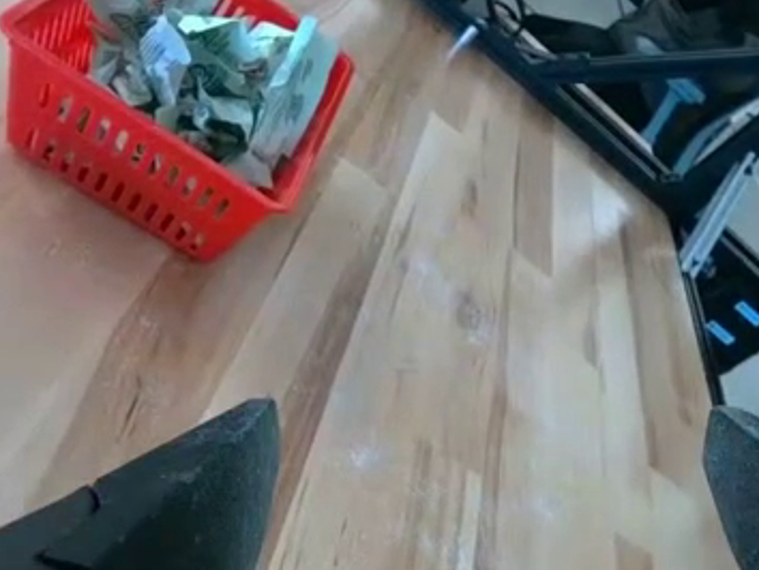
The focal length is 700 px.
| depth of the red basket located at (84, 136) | 0.25 m |
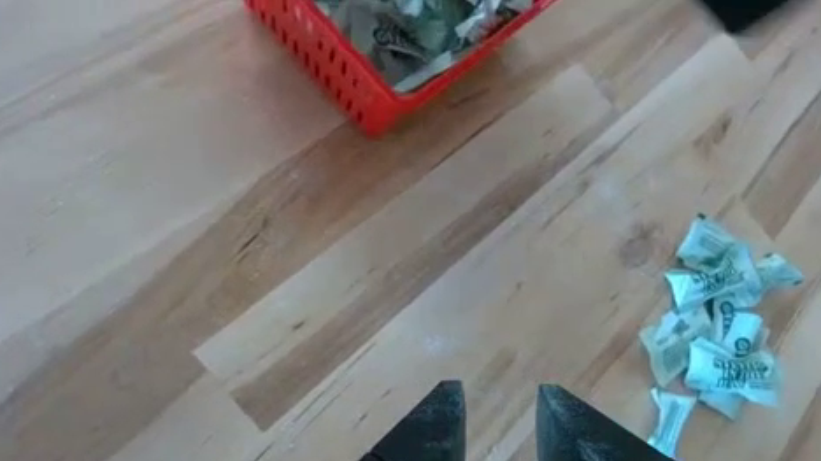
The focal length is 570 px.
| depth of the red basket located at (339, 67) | 0.24 m |
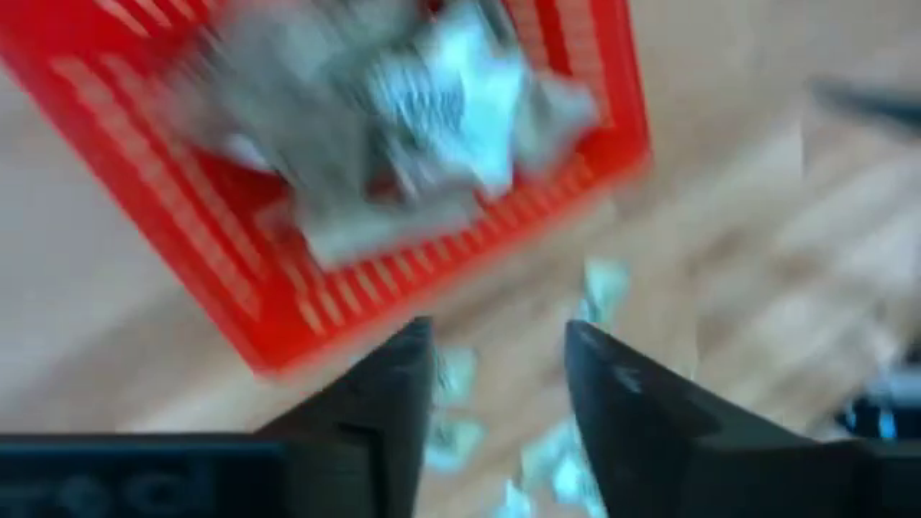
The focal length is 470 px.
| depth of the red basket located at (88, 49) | 0.11 m |
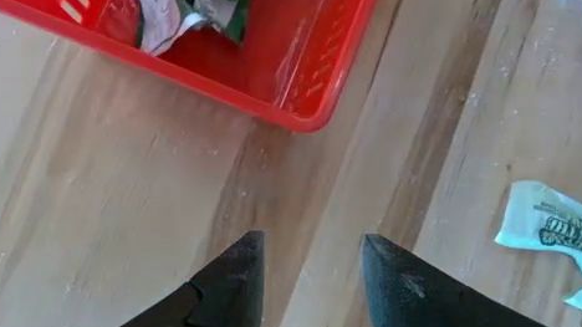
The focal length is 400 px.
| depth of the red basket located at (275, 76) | 0.17 m |
